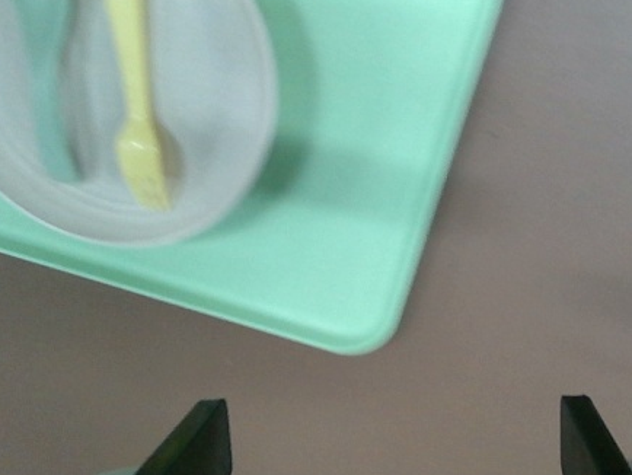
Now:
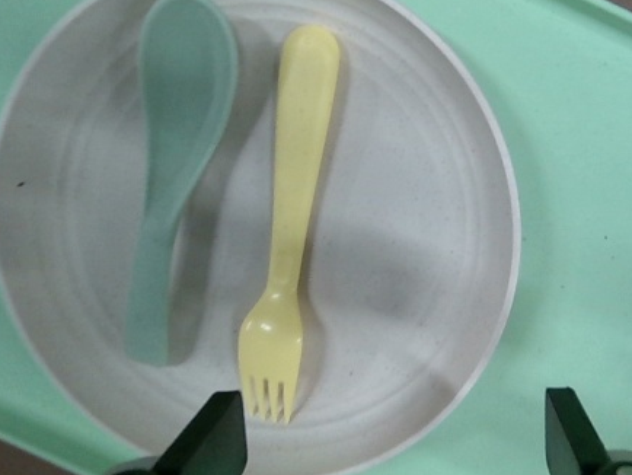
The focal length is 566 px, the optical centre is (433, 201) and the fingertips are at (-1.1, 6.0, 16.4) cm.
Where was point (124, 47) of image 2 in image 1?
out of view
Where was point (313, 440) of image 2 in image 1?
[188, 220]
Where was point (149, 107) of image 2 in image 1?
out of view
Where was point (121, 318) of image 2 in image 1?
[40, 154]
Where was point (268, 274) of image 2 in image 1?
[128, 108]
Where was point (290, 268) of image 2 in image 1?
[141, 102]
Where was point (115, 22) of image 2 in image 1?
out of view
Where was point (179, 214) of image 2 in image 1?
[56, 70]
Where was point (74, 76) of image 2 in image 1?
out of view
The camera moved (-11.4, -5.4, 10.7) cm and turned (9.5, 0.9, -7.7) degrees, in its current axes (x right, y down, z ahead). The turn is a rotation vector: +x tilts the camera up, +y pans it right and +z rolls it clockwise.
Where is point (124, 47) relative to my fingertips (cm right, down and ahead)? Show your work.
Same point in image 1: out of view, so can't triangulate
Depth by eye ≈ 21.4 cm
Right of the camera = (x - centre x) * depth / focal length = (124 - 433) * 21.4 / 566 = -11.7 cm
Down from the camera = (y - centre y) * depth / focal length = (47 - 201) * 21.4 / 566 = -5.8 cm
From the fingertips = (right, down, depth) - fingertips = (-11.7, -5.8, 21.4) - (-1.1, 6.0, 16.4) = (-10.6, -11.8, 5.0) cm
Between the fingers? no
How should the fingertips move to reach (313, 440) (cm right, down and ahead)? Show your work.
Same point in image 1: (188, 220)
Lens distortion: small
Without the rotation = (188, 220) rotated by (-9.5, -0.9, 7.7) degrees = (167, 281)
Disparity in y = 281 - 440 = -159 px
Pixels from centre = 281 - 201 = 80 px
Depth = (focal length * move down - pixels from centre * move ahead) / disparity = (566 * (-5.4) - 80 * 10.7) / (-159) = (-3056.4 - 856) / (-159) = -3912.4 / (-159) = 24.6 cm
Right of the camera = (x - centre x) * depth / focal length = (313 - 433) * 24.6 / 566 = -5.2 cm
Down from the camera = (y - centre y) * depth / focal length = (440 - 201) * 24.6 / 566 = 10.4 cm
From the fingertips = (right, down, depth) - fingertips = (-5.2, 10.4, 24.6) - (-1.1, 6.0, 16.4) = (-4.1, 4.4, 8.2) cm
Between the fingers? no
